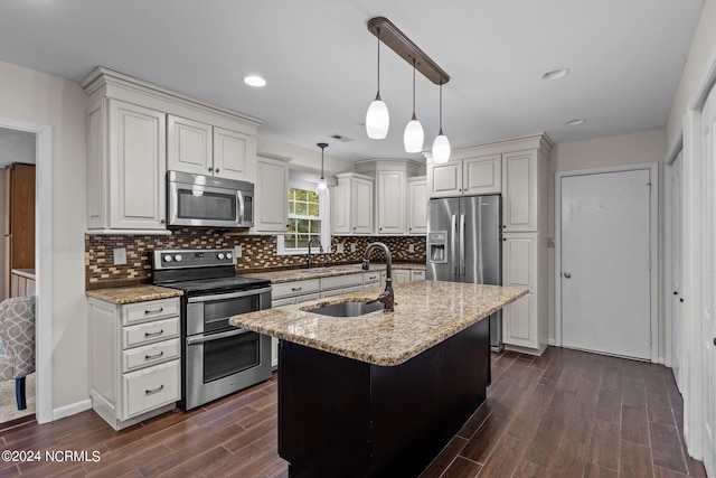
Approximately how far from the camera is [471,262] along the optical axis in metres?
4.24

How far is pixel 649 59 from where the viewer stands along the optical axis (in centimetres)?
236

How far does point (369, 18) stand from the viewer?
1.92 meters

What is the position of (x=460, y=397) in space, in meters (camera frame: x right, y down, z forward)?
(0.68, 1.05, 2.46)

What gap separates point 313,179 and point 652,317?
4073 mm

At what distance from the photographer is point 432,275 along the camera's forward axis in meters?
4.52

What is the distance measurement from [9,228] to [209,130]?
3.86 metres

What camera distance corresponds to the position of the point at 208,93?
2916mm

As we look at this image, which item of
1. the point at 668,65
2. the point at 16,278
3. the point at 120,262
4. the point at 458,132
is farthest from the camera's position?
the point at 16,278

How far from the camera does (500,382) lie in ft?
10.8

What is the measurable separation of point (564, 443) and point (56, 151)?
393 centimetres

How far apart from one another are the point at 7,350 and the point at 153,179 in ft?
5.06

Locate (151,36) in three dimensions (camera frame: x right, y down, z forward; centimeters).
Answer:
(-117, -115, 210)

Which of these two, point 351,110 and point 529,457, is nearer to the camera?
point 529,457

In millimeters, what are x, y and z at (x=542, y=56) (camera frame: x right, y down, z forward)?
(1151, -1140, 2322)

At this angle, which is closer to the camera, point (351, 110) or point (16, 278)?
point (351, 110)

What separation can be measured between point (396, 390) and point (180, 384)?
179 cm

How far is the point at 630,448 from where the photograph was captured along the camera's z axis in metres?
2.25

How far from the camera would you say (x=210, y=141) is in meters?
3.18

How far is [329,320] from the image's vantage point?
178 centimetres

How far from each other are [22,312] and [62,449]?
1032mm

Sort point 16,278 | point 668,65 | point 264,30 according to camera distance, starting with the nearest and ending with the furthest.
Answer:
point 264,30
point 668,65
point 16,278

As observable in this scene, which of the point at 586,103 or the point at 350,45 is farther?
the point at 586,103
